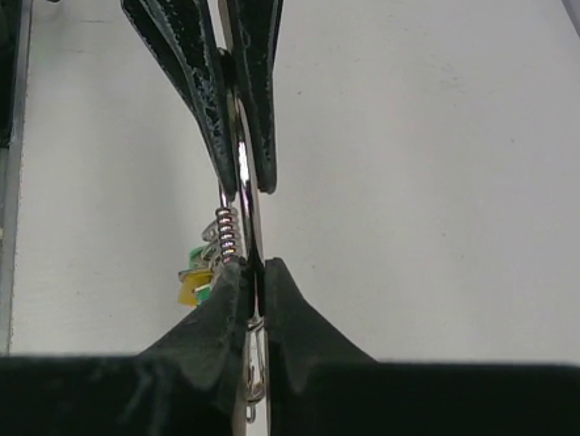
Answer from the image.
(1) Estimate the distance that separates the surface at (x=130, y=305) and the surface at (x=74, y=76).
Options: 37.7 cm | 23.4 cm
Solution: 23.4 cm
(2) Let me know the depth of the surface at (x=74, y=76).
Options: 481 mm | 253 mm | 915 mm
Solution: 481 mm
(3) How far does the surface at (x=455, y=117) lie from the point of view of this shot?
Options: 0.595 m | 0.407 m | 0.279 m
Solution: 0.595 m
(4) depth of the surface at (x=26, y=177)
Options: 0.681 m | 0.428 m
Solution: 0.428 m
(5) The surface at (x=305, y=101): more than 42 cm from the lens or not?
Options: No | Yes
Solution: Yes
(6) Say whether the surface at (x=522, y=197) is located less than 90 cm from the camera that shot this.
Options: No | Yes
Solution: Yes
